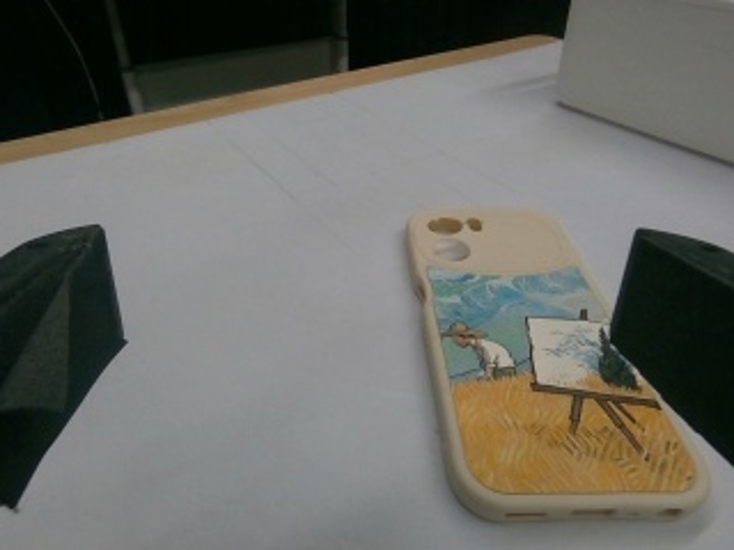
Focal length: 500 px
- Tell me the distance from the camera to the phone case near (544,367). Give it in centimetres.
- 19.1 cm
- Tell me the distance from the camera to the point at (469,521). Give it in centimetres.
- 15.7 cm
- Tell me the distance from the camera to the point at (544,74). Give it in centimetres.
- 52.2 cm
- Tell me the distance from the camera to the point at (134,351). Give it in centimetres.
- 20.8 cm
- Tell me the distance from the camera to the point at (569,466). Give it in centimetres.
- 16.0 cm
